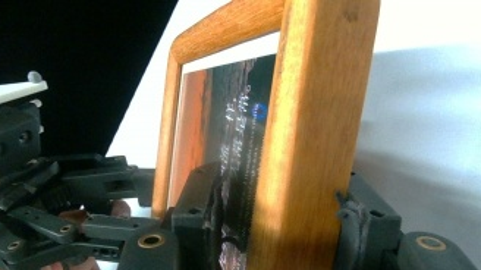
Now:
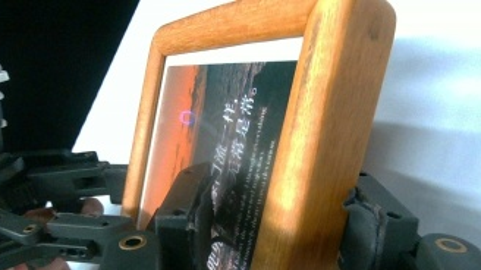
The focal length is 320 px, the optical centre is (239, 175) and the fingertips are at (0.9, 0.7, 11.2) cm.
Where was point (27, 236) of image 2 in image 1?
[63, 236]
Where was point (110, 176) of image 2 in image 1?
[138, 180]
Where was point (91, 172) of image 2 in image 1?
[121, 175]
